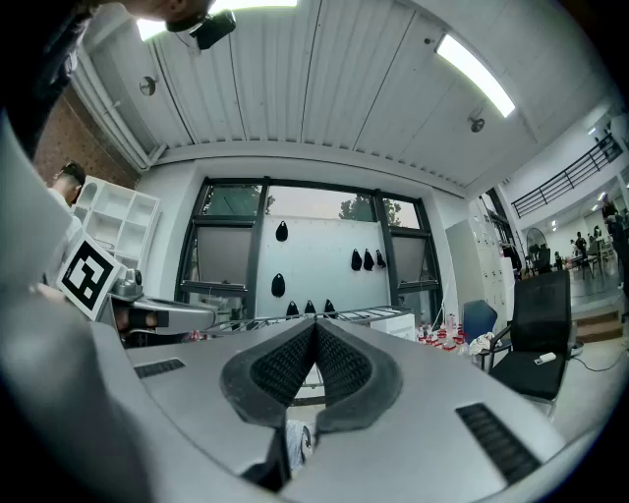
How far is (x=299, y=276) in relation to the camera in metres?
1.673

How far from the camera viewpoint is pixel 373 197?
220.1 centimetres

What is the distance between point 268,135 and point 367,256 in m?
2.011

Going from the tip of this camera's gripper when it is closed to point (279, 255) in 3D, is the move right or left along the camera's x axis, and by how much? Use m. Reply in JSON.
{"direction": "left", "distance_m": 0.408}

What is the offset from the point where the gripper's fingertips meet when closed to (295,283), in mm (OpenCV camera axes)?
(-215, 385, 1538)

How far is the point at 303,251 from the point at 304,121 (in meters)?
1.556

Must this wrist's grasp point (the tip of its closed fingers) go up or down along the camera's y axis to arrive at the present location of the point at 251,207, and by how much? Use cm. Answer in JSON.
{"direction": "up", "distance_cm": 55.1}

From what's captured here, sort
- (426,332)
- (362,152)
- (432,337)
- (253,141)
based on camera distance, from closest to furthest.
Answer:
(432,337)
(426,332)
(253,141)
(362,152)

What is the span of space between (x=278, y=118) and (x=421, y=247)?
266.3cm

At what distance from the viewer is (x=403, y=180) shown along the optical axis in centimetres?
199.5

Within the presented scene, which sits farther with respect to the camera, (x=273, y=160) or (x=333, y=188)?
(x=333, y=188)

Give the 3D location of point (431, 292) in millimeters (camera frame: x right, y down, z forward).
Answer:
(1827, 742, 1912)

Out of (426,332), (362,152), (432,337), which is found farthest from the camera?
(362,152)

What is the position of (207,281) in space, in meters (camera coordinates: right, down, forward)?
(-1.280, 0.439, 1.528)

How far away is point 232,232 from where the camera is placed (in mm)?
1732

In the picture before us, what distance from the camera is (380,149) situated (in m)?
1.780

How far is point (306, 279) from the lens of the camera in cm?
167.6

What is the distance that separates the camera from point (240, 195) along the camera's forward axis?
1913 mm

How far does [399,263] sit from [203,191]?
2970mm

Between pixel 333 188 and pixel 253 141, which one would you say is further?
pixel 333 188

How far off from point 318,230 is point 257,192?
1.024m

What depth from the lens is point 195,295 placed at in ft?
4.962

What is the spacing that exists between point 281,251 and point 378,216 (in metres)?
1.467

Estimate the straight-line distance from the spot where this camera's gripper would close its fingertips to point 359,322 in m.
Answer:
0.780

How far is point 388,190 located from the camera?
218.8 centimetres

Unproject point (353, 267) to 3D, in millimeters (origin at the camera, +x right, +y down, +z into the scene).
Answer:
(472, 281, 1780)
